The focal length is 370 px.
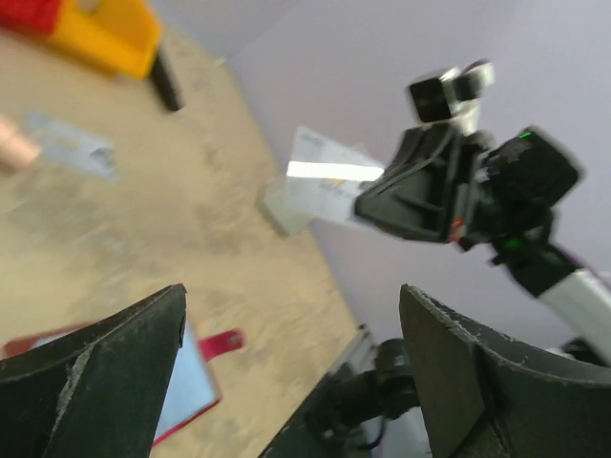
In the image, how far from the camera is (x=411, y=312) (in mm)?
130

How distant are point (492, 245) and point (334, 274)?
48.4cm

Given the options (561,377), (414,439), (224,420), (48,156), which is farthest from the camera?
(414,439)

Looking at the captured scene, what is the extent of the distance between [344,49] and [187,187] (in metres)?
0.54

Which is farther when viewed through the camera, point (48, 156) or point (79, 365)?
point (48, 156)

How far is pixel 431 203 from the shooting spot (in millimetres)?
307

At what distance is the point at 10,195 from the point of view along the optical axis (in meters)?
0.28

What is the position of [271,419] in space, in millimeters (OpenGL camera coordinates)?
(-45, -209, -412)

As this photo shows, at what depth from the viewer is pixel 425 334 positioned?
0.12m

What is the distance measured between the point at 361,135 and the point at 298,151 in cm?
61.4

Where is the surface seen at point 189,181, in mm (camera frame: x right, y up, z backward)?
(-166, 68, -504)

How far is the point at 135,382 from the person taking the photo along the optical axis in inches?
4.05

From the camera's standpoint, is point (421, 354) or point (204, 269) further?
point (204, 269)

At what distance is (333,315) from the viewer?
722mm

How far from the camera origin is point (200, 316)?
1.294 ft

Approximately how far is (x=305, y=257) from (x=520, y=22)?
618mm

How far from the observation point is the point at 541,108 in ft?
2.31
